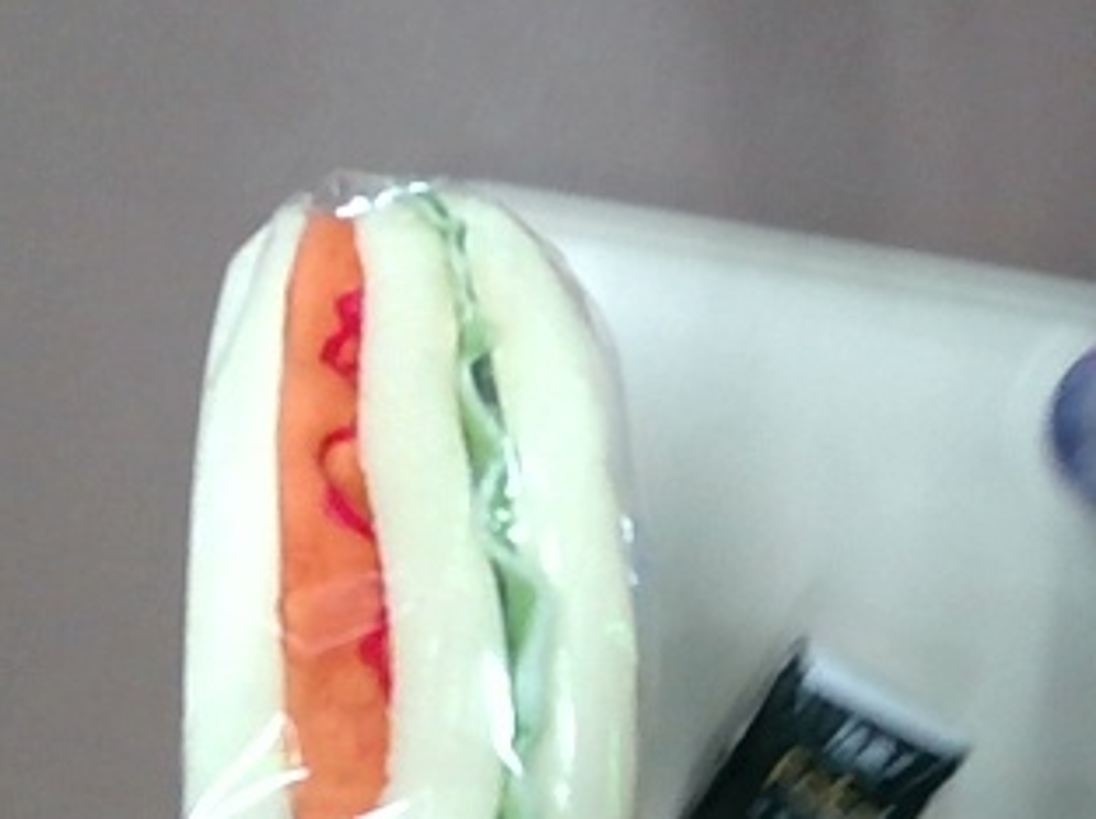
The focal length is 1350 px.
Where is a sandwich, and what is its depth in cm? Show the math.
Position in the image: (407, 547)
Edge pixels: (187, 770), (632, 770)
Apparent span = 632 - 187 = 445 px
Actual span ≈ 4.7 cm
Depth = focal length × actual span / apparent span = 1350 × 4.7 / 445 = 14.3 cm
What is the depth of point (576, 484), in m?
0.151
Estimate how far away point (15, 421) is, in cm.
40.9
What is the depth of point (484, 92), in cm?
39.0
